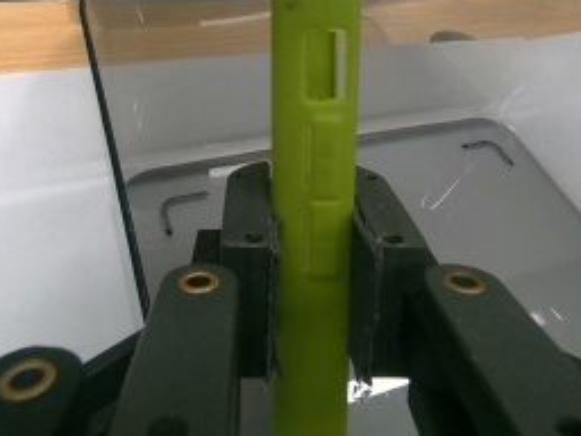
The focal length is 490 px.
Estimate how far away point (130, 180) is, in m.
0.22
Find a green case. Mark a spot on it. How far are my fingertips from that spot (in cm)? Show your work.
Where the fingertips would meet: at (295, 209), depth ≈ 11.4 cm
Green case: at (314, 132), depth ≈ 8.7 cm
Ahead = object depth - fingertip depth = 8.7 - 11.4 = -2.7 cm
Right of the fingertips ≈ 0.1 cm
Down from the fingertips ≈ -1.5 cm
Total distance = √(ahead² + right² + down²) = √((-2.7)² + 0.1² + (-1.5)²) = 3.1 cm
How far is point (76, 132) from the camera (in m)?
0.24
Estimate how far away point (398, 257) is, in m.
0.08
